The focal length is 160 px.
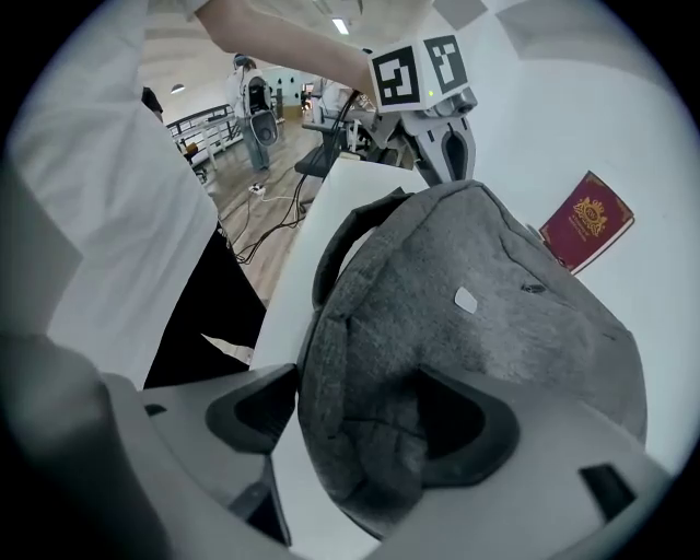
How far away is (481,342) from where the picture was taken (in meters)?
0.10

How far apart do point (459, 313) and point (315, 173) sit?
1252 millimetres

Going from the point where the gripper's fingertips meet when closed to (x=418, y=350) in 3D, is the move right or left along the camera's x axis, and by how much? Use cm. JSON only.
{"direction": "right", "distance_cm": 5.1}

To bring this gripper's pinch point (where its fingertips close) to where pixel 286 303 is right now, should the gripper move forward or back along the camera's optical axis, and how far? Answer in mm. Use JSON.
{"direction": "forward", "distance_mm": 32}

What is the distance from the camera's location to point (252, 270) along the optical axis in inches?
42.37

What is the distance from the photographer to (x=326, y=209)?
0.688ft

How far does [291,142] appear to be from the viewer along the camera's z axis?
245.7cm

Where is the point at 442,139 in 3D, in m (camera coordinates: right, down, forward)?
(0.100, -0.159, 0.135)

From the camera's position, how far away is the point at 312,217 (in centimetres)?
19.9

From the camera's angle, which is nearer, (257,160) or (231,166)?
(257,160)

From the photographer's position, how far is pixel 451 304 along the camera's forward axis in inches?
4.50

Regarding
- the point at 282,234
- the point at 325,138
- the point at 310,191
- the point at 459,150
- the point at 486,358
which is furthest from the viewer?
the point at 310,191

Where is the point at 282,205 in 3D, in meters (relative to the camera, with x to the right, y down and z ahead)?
(-0.674, -0.749, 1.440)

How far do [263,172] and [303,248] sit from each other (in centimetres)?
246.4

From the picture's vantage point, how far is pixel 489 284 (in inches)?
4.81

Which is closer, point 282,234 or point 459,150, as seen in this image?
point 459,150

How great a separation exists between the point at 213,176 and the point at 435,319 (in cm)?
324.4

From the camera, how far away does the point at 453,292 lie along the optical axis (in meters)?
0.12

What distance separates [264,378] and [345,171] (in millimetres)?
336

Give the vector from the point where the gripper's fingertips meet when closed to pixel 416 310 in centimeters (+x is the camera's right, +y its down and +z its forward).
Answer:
(5.1, -3.4, 0.1)

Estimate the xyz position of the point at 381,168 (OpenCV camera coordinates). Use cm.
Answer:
(5.9, -23.4, 29.8)

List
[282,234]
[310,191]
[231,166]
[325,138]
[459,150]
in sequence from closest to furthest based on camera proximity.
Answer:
1. [459,150]
2. [325,138]
3. [282,234]
4. [310,191]
5. [231,166]

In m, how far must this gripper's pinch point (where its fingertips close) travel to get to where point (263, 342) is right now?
0.07

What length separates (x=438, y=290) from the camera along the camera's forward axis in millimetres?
115

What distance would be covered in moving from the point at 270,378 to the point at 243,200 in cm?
203.4

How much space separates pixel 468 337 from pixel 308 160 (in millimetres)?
1358

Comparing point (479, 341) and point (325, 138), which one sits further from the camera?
point (325, 138)
